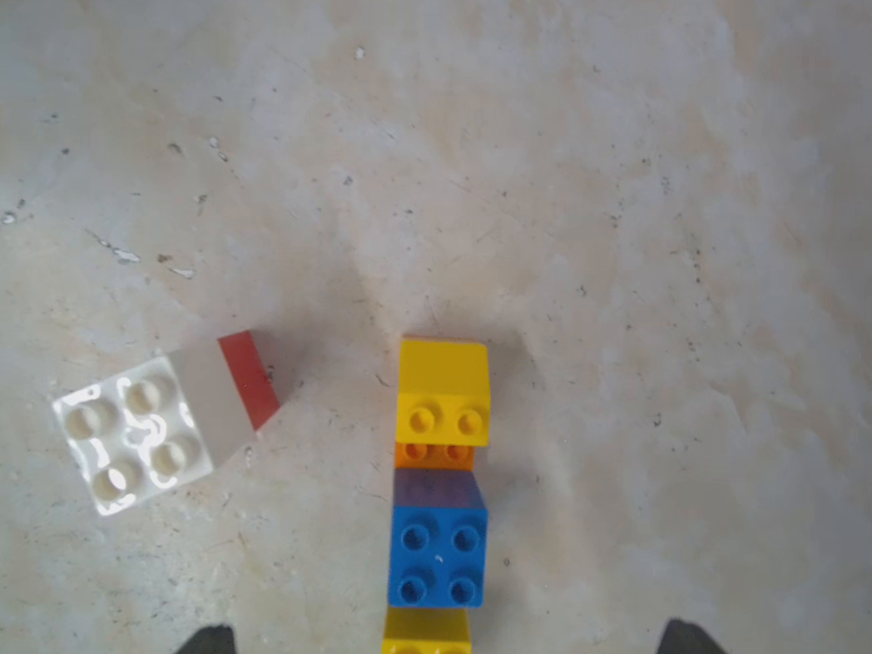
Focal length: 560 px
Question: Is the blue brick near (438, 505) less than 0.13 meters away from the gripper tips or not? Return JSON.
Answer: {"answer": true}

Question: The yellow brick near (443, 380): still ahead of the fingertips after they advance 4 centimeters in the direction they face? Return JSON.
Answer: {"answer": true}

